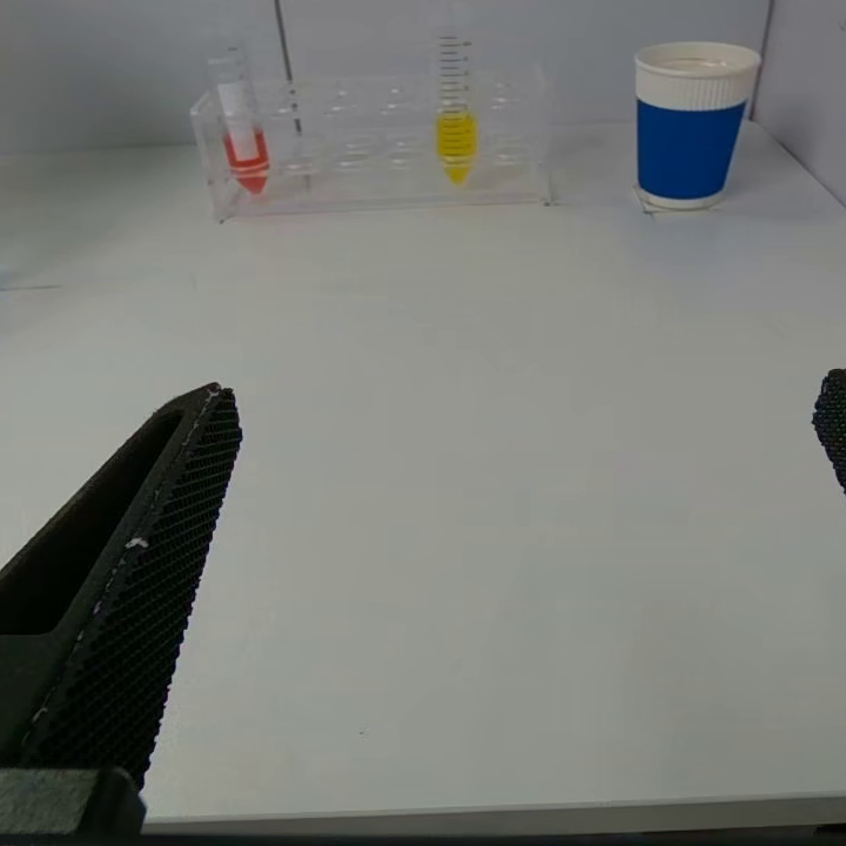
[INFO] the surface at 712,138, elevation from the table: 50 millimeters
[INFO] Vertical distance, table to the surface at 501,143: 37 millimeters
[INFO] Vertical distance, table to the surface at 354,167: 24 millimeters
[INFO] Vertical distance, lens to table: 217 millimeters
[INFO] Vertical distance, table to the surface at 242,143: 50 millimeters
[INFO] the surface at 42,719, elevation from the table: 155 millimeters
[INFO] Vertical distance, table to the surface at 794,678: 0 millimeters
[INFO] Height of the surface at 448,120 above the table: 57 millimeters
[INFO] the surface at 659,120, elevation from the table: 61 millimeters
